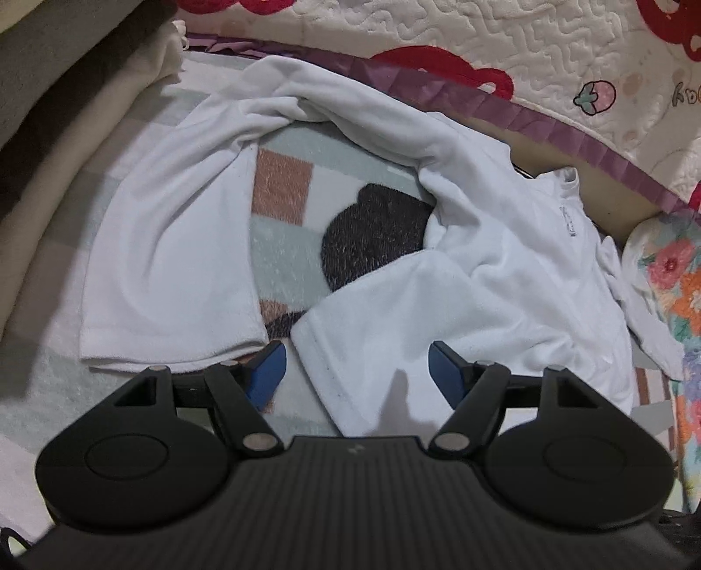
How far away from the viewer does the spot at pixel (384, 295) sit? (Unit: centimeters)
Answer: 20.0 centimeters
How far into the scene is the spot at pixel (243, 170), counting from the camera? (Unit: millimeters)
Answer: 232 millimeters
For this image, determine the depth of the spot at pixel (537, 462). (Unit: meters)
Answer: 0.049 meters
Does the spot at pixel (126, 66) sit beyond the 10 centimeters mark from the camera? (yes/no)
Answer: Yes
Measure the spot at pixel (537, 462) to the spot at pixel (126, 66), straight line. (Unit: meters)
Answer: 0.322 meters
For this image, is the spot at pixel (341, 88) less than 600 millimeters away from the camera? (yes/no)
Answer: Yes
